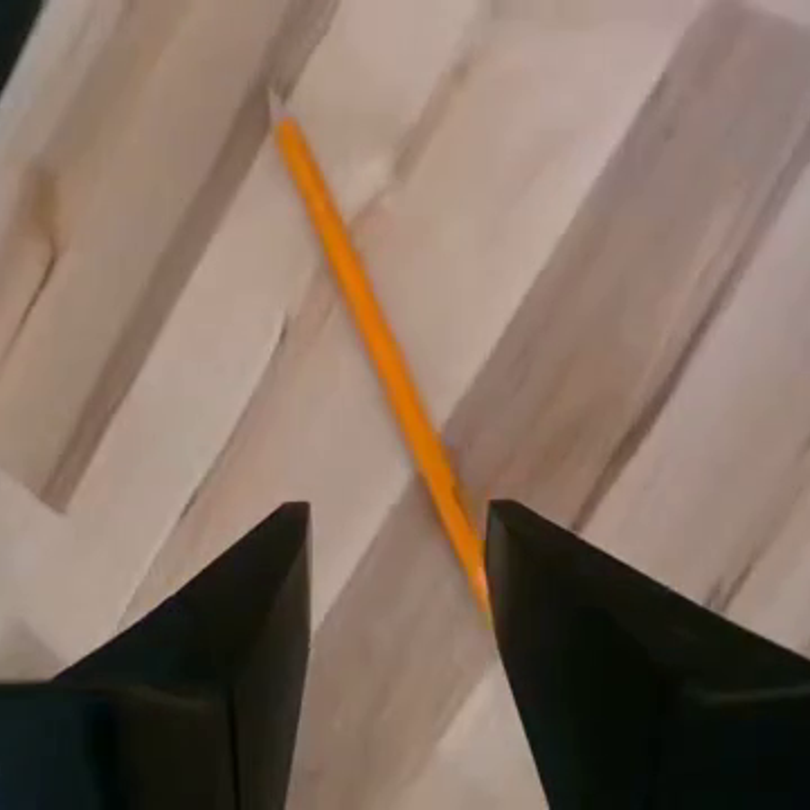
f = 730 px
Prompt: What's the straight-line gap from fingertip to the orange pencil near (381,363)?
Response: About 95 mm.

